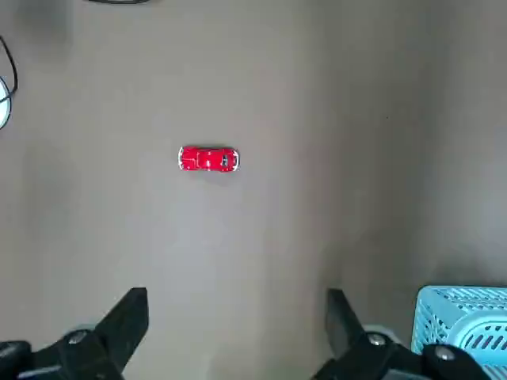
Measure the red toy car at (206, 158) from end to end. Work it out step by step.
True span ≈ 11.8 cm
Opposite edges: (178, 158), (238, 160)
Span in pixels = sqrt((238 - 178)^2 + (160 - 158)^2) = 60 px
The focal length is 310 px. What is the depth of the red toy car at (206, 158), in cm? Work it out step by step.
Depth = focal length * true span / span in pixels = 310 * 11.8 / 60 = 61.0 cm
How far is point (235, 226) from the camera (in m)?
0.64
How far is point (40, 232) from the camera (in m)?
0.64
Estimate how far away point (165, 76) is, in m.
0.59
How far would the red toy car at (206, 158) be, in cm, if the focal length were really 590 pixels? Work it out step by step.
Depth = focal length * true span / span in pixels = 590 * 11.8 / 60 = 116.0 cm
